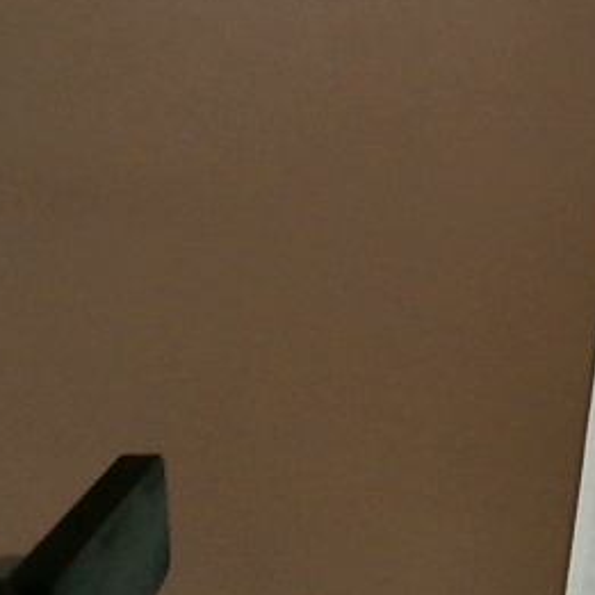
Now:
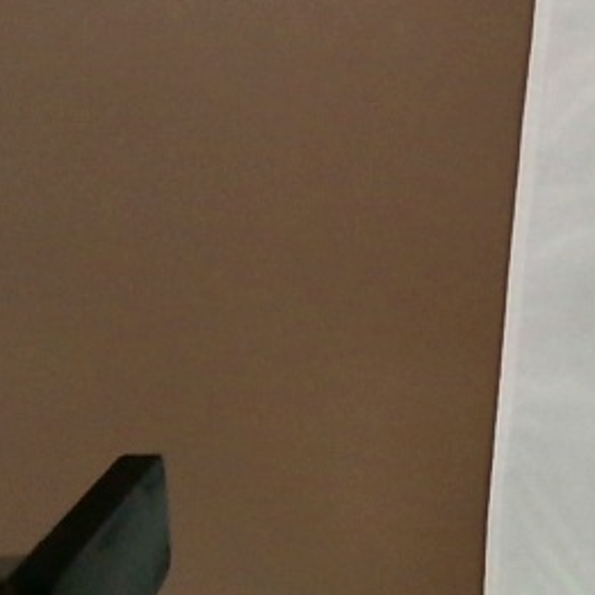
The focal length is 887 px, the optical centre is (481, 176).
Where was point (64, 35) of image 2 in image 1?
[146, 155]
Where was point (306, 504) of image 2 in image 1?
out of view
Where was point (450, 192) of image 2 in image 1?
[530, 333]
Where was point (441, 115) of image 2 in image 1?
[523, 254]
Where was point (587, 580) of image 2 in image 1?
out of view
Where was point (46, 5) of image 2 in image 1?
[130, 125]
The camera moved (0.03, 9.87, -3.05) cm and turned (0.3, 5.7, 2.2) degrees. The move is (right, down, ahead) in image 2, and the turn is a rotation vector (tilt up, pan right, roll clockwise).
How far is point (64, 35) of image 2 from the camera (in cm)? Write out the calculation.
In image 1: (146, 155)
Lens distortion: small
Without the rotation = (146, 155) rotated by (-0.3, -5.7, -2.2) degrees = (40, 174)
Parallax in y = 174 - 35 = 139 px
Pixels from centre = 174 - 176 = -2 px
Depth = (focal length × move down - pixels from centre × move ahead) / parallax = (887 × 9.87 - (-2) × (-3.05)) / 139 = (8754.69 - 6.1) / 139 = 8748.59 / 139 = 62.9 cm
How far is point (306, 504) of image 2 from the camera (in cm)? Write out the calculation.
In image 1: out of view, so can't triangulate
Depth by eye ≈ 67.6 cm
